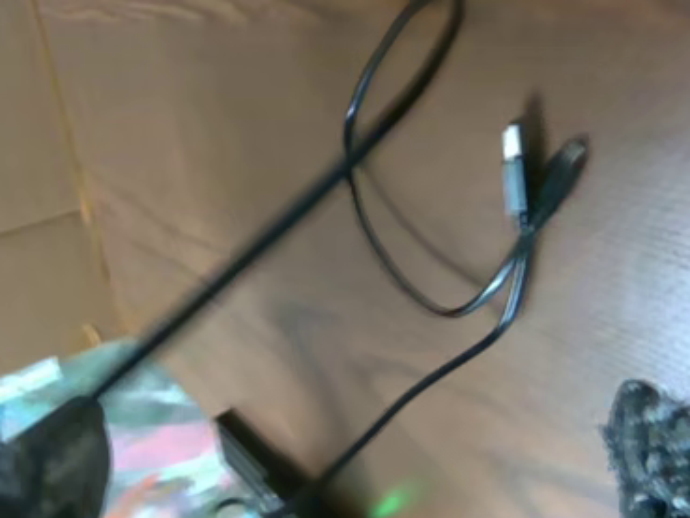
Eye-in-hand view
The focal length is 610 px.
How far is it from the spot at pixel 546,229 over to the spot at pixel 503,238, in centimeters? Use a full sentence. Taking depth into account, the spot at pixel 546,229 and the spot at pixel 503,238 are 2.3 cm apart.
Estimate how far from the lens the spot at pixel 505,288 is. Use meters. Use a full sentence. Seen from the camera, the spot at pixel 505,288 lies at a depth of 0.265 m.
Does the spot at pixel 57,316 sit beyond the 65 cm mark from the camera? yep
